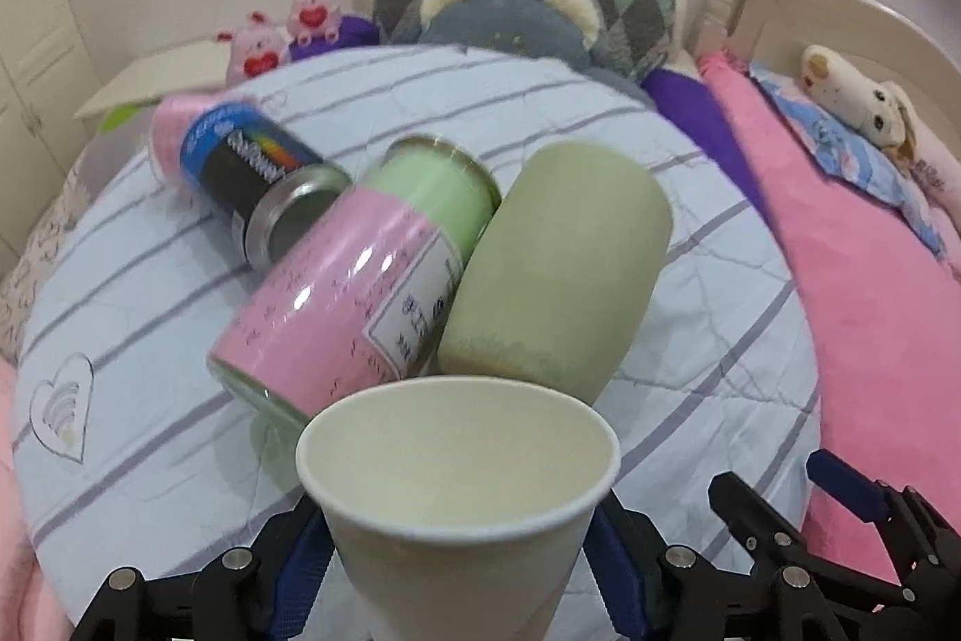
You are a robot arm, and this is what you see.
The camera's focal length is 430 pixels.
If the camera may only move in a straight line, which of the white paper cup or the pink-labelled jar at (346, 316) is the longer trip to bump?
the pink-labelled jar
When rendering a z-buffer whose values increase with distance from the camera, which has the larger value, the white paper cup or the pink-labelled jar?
the pink-labelled jar
